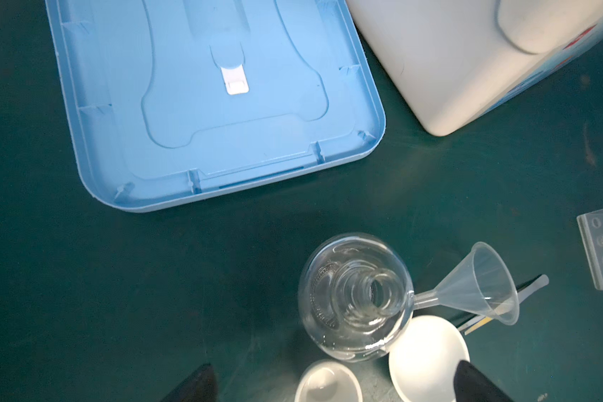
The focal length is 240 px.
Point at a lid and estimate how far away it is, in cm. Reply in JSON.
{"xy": [221, 96], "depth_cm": 20.7}
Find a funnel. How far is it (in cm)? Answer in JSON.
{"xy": [477, 289], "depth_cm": 17.9}
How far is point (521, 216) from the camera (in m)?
0.24
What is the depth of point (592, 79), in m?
0.30
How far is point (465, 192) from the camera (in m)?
0.24
